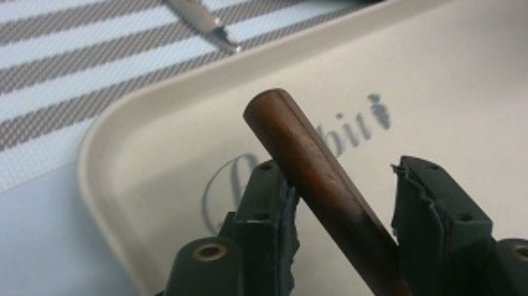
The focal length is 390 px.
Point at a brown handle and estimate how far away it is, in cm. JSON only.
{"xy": [329, 187], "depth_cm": 9.0}
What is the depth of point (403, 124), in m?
0.18
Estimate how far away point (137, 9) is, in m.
0.18
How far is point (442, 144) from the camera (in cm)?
18.5
